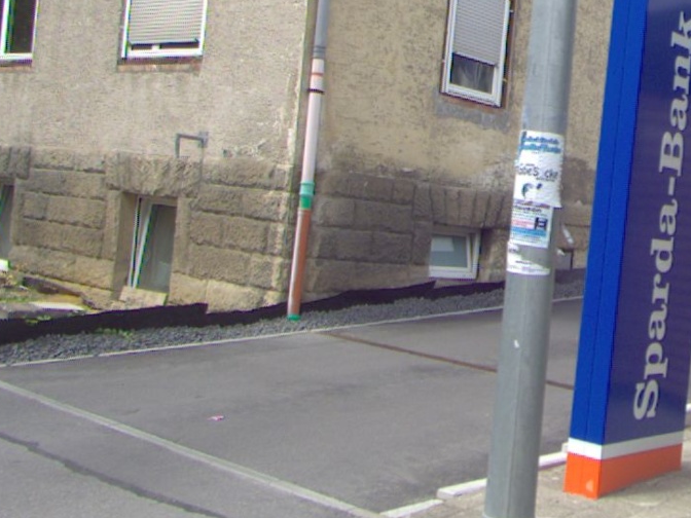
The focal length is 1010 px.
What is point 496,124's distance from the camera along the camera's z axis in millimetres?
11861

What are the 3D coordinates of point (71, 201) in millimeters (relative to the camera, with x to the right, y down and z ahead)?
(-3080, -654, 13048)

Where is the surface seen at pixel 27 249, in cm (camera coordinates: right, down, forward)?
(-375, -13, 1379)

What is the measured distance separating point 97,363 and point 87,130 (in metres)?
5.14

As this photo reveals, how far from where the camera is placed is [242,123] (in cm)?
1065

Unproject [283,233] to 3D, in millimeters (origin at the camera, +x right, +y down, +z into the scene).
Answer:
(-547, -229, 10089)

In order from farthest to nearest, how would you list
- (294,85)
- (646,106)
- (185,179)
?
(185,179) → (294,85) → (646,106)

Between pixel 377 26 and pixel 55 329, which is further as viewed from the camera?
pixel 377 26

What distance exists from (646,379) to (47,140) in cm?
1014

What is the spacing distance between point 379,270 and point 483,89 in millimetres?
4031

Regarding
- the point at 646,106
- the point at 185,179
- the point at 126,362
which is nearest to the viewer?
the point at 646,106

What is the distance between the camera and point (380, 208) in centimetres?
1079

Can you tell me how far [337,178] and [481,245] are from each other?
2504mm

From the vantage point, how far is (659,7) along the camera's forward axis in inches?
188

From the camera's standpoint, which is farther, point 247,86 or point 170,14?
point 170,14

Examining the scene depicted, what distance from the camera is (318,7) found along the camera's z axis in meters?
10.0

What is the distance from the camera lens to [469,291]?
11739 mm

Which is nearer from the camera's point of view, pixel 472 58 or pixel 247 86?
pixel 247 86

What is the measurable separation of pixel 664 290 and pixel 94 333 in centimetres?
525

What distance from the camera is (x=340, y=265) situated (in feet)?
34.5

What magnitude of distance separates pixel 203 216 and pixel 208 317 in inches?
70.9

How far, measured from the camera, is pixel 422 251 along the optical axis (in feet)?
36.8

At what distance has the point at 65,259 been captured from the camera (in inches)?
515
